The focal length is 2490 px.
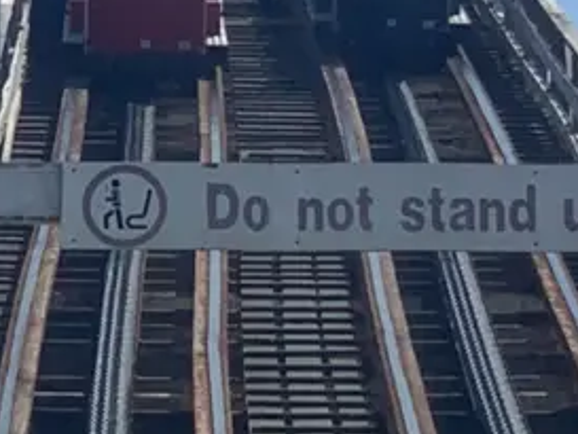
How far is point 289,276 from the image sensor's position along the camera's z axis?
678 inches

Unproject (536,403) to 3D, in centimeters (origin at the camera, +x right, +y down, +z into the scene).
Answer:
(149, 112, 1494)

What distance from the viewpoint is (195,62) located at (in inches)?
897

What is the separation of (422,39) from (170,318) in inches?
294

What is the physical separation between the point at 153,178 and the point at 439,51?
13.7 m

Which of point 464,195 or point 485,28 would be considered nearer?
point 464,195

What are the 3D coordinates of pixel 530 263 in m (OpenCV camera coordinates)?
(1.67, 0.32, 17.24)

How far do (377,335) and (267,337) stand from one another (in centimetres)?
75

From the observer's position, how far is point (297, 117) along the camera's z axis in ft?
69.8

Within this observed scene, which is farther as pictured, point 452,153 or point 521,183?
point 452,153

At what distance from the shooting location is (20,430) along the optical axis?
46.3 ft

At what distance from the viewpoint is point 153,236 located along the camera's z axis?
9.71m

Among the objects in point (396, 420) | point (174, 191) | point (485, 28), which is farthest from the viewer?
point (485, 28)

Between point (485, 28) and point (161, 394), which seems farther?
point (485, 28)

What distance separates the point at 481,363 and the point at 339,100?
20.9 ft

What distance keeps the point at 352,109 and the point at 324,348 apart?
5.34 m

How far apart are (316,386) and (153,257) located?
260cm

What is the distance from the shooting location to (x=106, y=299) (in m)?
16.4

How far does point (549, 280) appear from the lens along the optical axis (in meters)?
16.7

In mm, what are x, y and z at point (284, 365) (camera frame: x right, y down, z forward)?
(-26, 929, 15642)

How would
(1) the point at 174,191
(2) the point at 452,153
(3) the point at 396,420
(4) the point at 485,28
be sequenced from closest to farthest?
1. (1) the point at 174,191
2. (3) the point at 396,420
3. (2) the point at 452,153
4. (4) the point at 485,28

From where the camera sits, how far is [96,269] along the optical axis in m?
17.2

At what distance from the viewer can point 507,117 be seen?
842 inches
